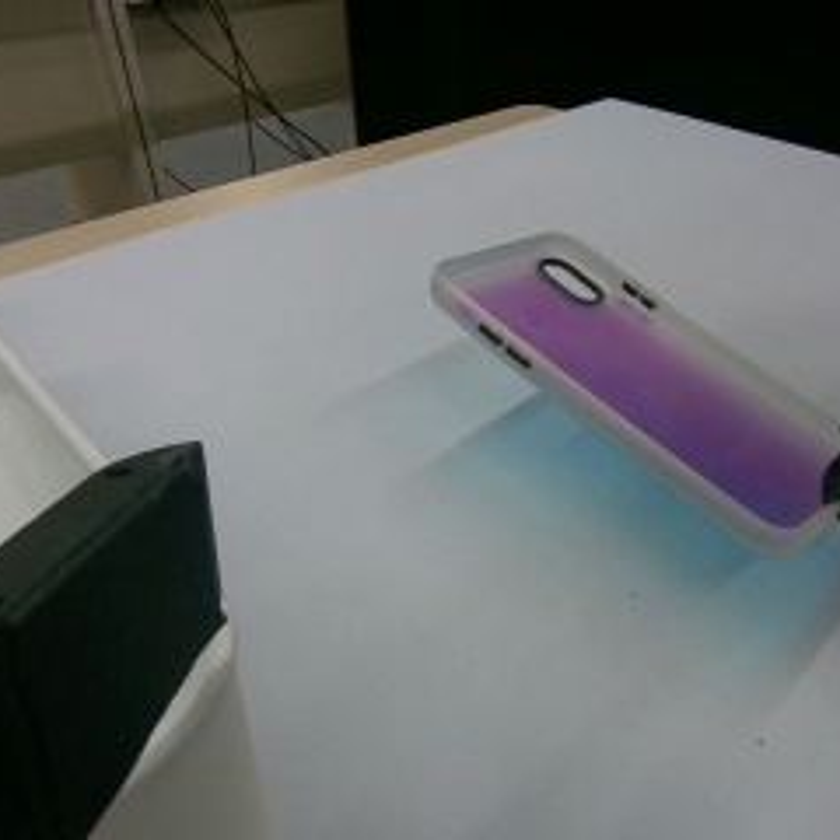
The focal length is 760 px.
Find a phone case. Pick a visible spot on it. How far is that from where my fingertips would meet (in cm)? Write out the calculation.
Where the fingertips would meet: at (561, 463), depth ≈ 11.2 cm
Phone case: at (691, 411), depth ≈ 23.6 cm
Ahead = object depth − fingertip depth = 23.6 − 11.2 = 12.4 cm
Right of the fingertips ≈ 5.2 cm
Down from the fingertips ≈ -0.9 cm
Distance = √(ahead² + right² + down²) = √(12.4² + 5.2² + (-0.9)²) = 13.5 cm
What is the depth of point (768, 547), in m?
0.199
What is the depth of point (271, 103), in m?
1.693
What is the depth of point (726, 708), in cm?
19.8
